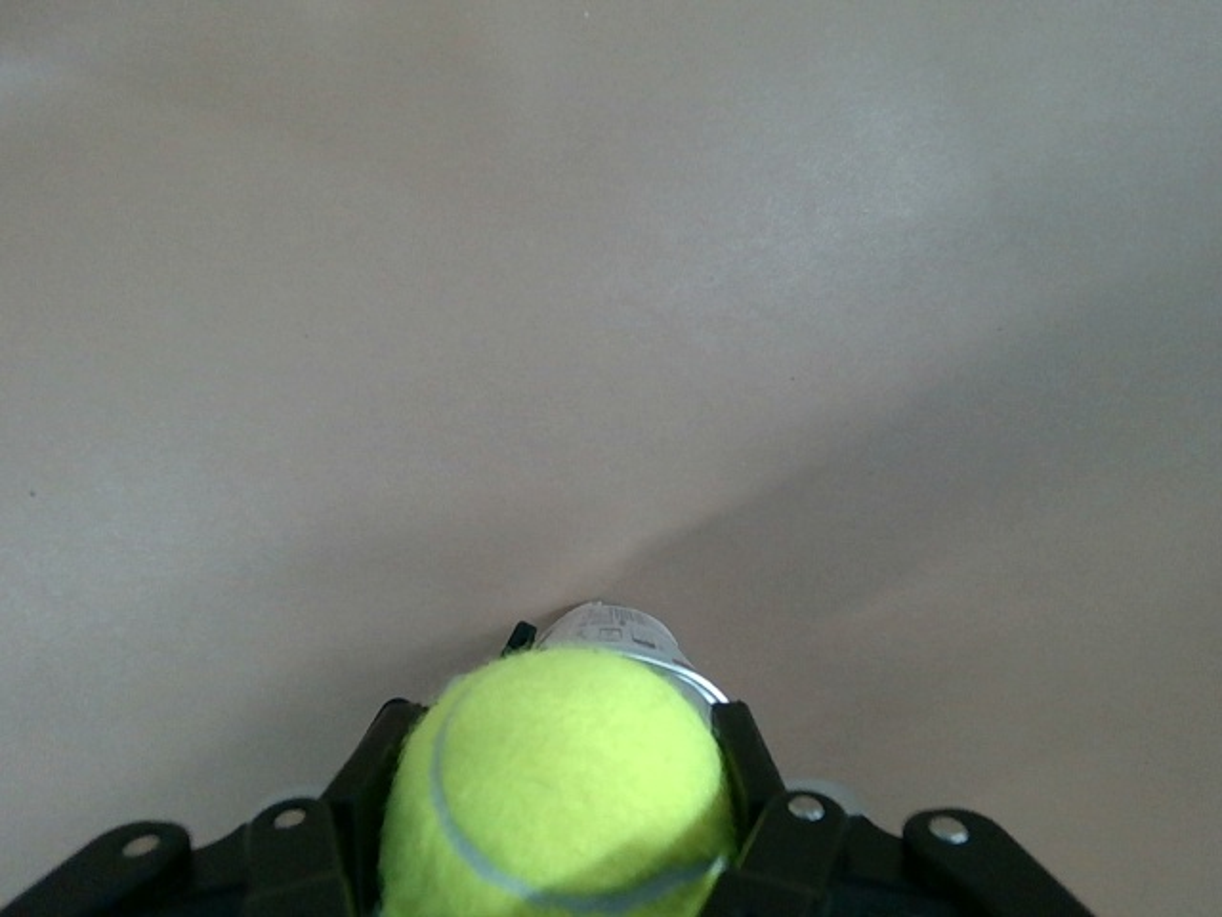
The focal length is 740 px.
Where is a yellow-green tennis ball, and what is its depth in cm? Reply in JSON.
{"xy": [558, 791], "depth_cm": 11.1}
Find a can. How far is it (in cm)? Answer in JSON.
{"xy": [621, 629], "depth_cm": 32.8}
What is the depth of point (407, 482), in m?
0.361
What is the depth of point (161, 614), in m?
0.360
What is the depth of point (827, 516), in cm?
37.4
